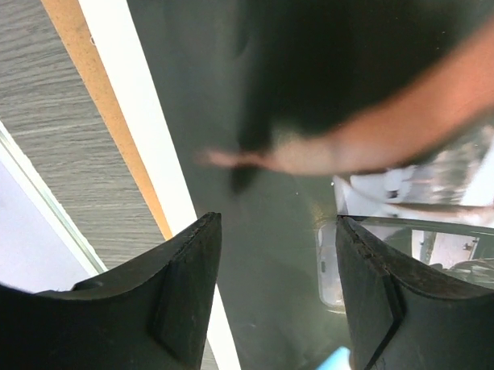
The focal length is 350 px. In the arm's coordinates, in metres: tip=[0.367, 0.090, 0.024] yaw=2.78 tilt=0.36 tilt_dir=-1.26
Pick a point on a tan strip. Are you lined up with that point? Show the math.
Tan strip: at (79, 35)
Spot straight below the gripper: (281, 212)
Offset right in the image ≈ -0.073 m
Offset up in the image ≈ 0.072 m
Image right, in the arm's axes = (cos(yaw), sin(yaw)) = (cos(2.78), sin(2.78)) = (-0.935, 0.354)
Image up, in the arm's axes = (-sin(yaw), cos(yaw)) = (-0.354, -0.935)
Move = offset right × image right + offset up × image up = -0.073 × (-0.935, 0.354) + 0.072 × (-0.354, -0.935) = (0.043, -0.093) m
Target = tip + move = (0.367, 0.090) + (0.043, -0.093) = (0.410, -0.003) m
Distance to move = √(0.043² + (-0.093)²) = 0.102 m
Lined up (within 0.02 m)? 0.102 ≥ 0.02, so no
